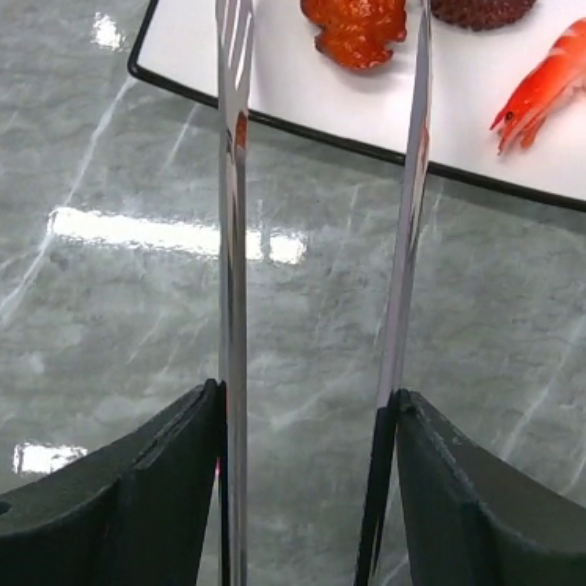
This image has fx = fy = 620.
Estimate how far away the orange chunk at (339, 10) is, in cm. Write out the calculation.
True size ≈ 3.7 cm
Opposite edges: (302, 10), (404, 10)
Size in the image = 404 - 302 = 102 px
Depth = focal length × true size / size in the image = 620 × 3.7 / 102 = 22.5 cm
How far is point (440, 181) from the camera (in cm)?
24.5
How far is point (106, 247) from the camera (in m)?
0.240
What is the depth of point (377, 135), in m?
0.230
